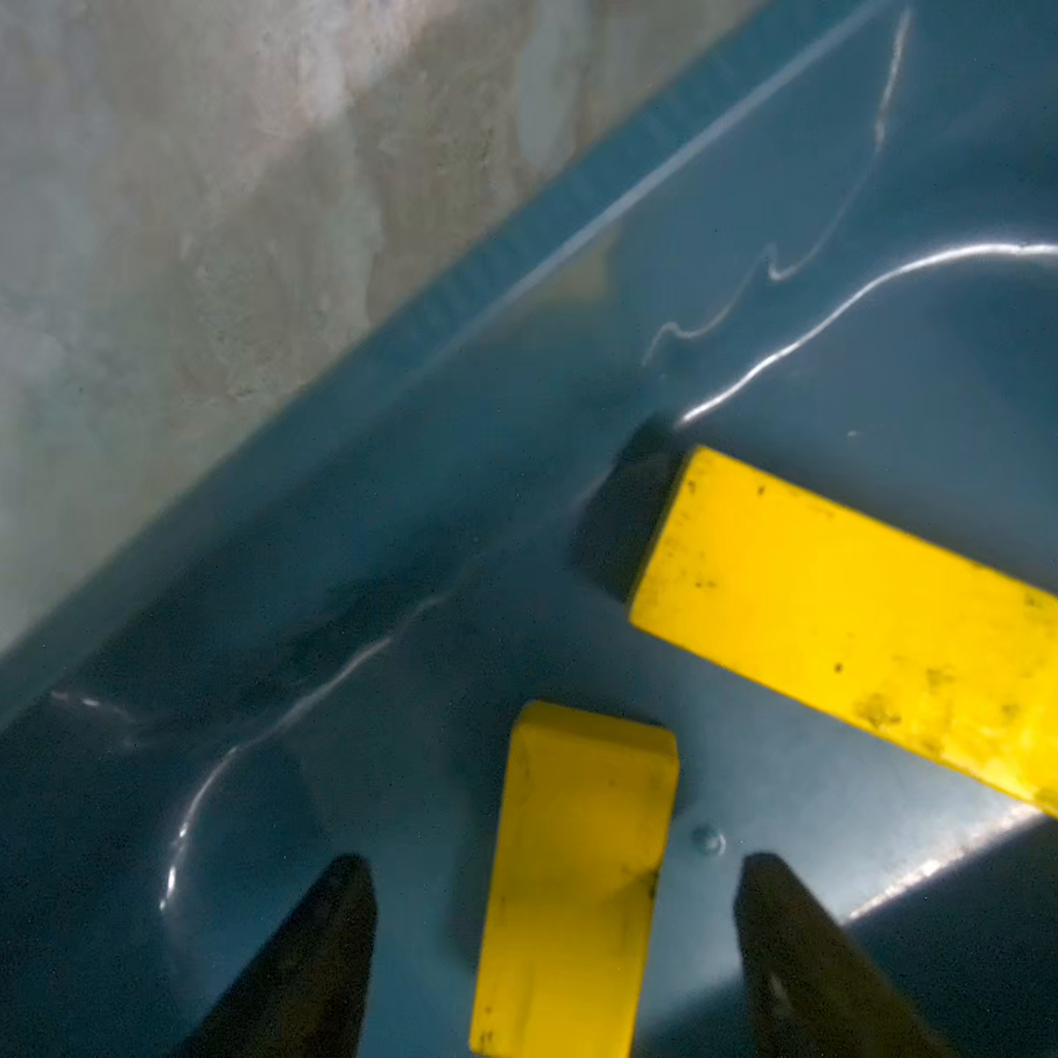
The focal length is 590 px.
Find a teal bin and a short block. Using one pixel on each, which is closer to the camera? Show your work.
Teal bin: at (1046, 165), depth ~ 8.1 cm
Short block: at (575, 879), depth ~ 10.1 cm
Compare the depths: 8.1 < 10.1
Answer: teal bin
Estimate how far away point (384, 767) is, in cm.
12.0
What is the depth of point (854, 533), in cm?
8.6
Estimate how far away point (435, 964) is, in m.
0.123
